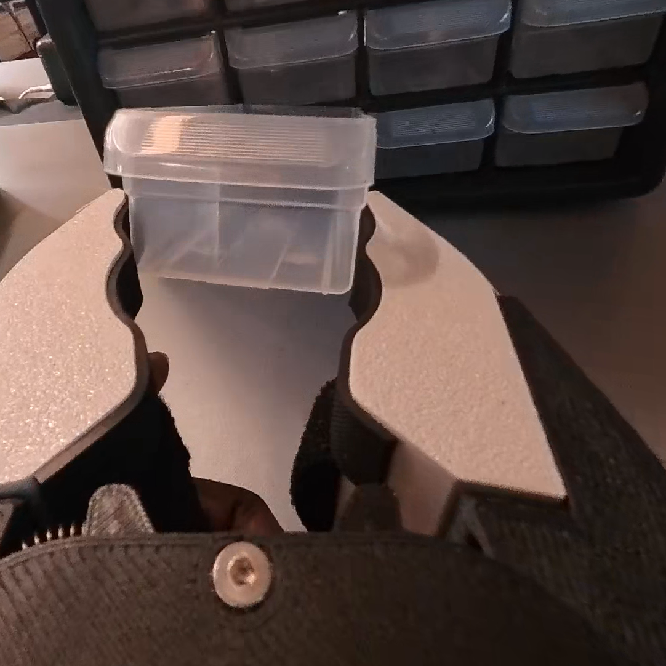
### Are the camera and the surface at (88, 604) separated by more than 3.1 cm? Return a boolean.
True

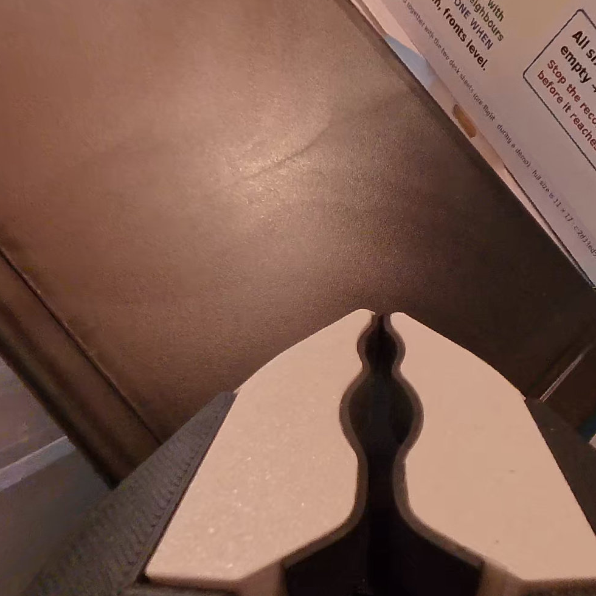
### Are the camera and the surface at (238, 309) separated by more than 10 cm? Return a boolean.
True

